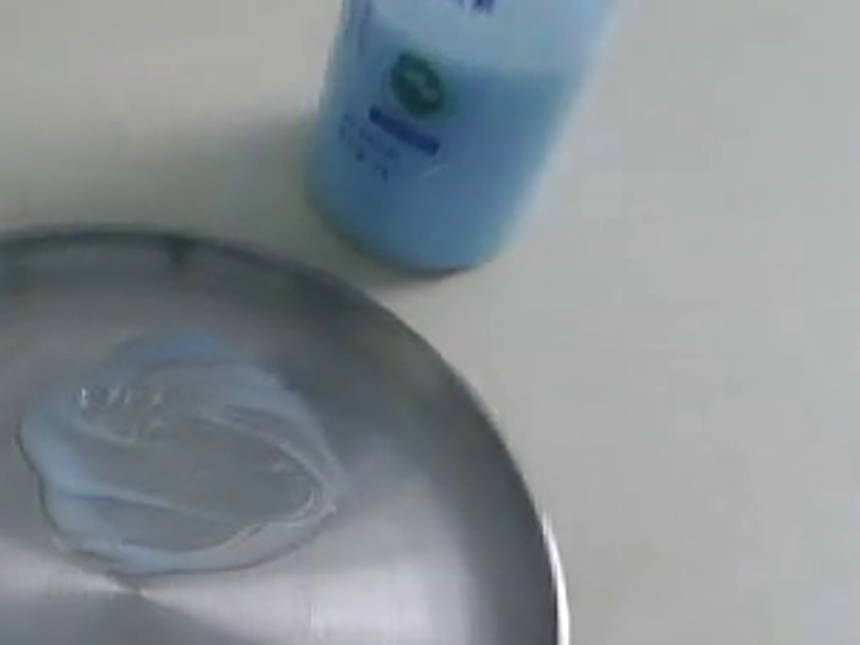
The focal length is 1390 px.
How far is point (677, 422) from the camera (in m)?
0.48
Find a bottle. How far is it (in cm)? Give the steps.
Location: (476, 1)
Endpoints: (346, 2), (571, 102)
Size in pixels = √((571 - 346)² + (102 - 2)²) = 246 px
True size ≈ 7.7 cm
Distance = focal length · true size / size in pixels = 1390 · 7.7 / 246 = 43.5 cm
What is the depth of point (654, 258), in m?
0.52
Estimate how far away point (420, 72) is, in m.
0.43
